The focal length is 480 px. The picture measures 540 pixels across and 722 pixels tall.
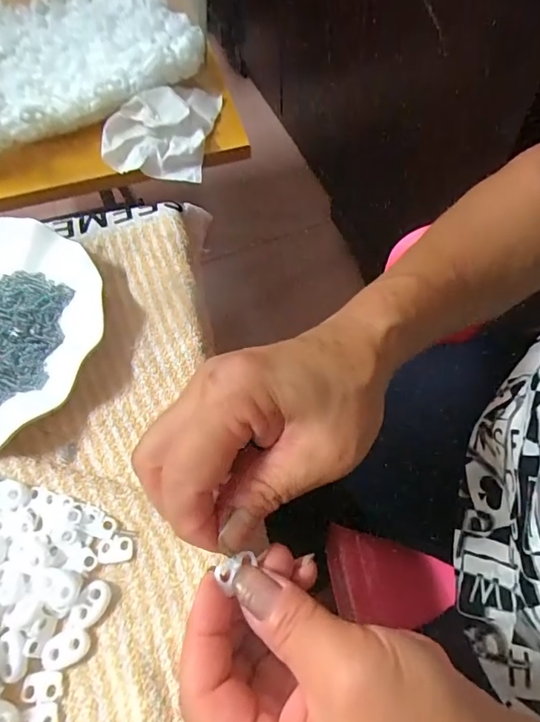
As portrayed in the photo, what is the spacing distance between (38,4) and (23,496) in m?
0.552

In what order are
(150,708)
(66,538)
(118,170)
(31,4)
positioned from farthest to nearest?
(31,4), (118,170), (66,538), (150,708)

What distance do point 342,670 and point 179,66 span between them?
0.488 m

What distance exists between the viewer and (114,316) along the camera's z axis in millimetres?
341

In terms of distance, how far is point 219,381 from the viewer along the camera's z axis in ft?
0.566

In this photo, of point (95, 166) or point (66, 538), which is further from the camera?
point (95, 166)

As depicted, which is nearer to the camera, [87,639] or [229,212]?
[87,639]

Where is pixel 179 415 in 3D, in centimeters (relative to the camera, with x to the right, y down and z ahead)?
(-3.6, 2.2, 19.1)

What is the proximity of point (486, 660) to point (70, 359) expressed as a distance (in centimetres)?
31.3

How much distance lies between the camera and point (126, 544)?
263 millimetres

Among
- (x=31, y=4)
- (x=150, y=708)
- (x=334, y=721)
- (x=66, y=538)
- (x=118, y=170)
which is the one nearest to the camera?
(x=334, y=721)

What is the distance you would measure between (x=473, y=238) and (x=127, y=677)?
28.7cm

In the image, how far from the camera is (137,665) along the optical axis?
0.235m

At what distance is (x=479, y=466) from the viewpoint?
312 millimetres

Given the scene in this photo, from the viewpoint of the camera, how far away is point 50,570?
0.246 metres

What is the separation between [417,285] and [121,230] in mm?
251

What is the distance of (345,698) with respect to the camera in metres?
0.143

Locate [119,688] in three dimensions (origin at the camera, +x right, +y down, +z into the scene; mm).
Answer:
(-73, 158, 233)

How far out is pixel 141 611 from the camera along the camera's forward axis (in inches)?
9.80

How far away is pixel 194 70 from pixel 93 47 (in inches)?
3.65

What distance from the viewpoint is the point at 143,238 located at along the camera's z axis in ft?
1.233

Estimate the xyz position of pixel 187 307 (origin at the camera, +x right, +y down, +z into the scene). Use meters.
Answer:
(-0.059, -0.038, 0.342)
